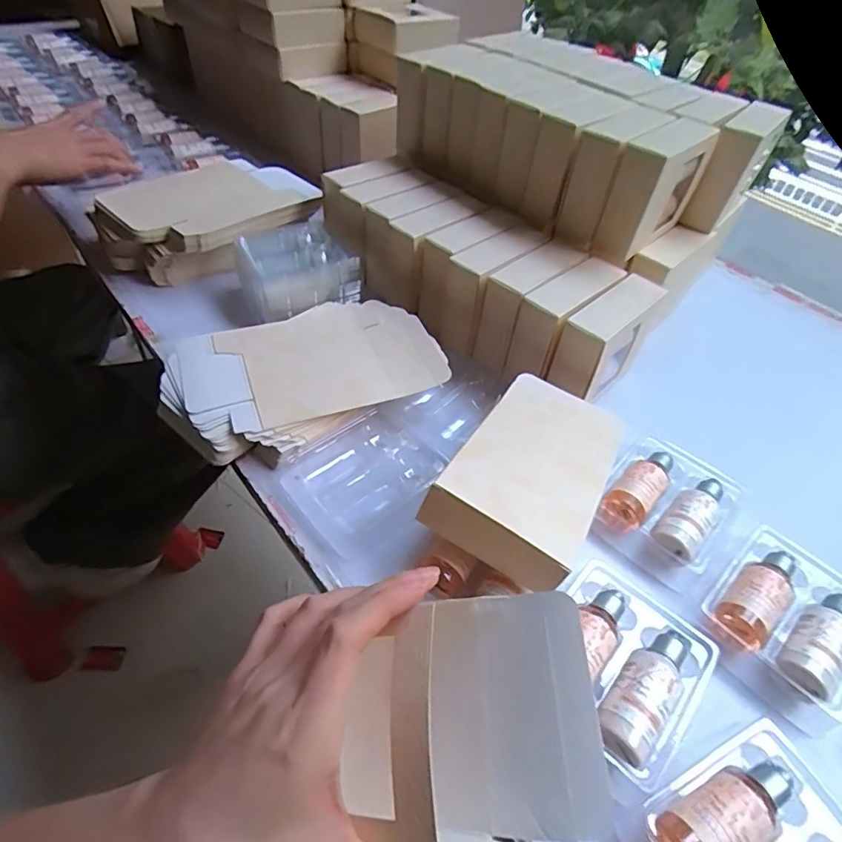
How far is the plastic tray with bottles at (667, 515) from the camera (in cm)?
38.2
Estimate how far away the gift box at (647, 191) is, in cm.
46.1
